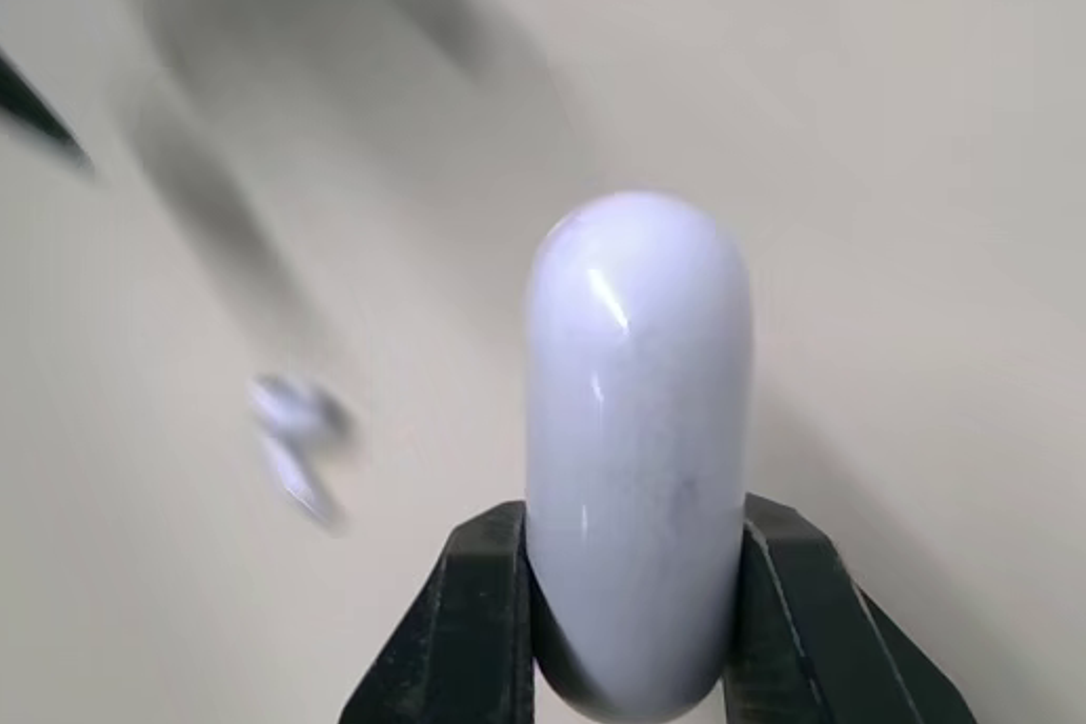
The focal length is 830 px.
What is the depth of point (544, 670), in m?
0.081
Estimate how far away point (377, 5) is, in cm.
22.5
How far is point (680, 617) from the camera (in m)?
0.074
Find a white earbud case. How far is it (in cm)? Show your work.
Pixel: (636, 417)
Edge pixels: (527, 458), (744, 461)
Size in pixels = sqrt((744 - 527)^2 + (461 - 458)^2) = 217 px
Real size: about 2.0 cm
Distance from the camera = focal length * real size / size in pixels = 830 * 2.0 / 217 = 7.6 cm
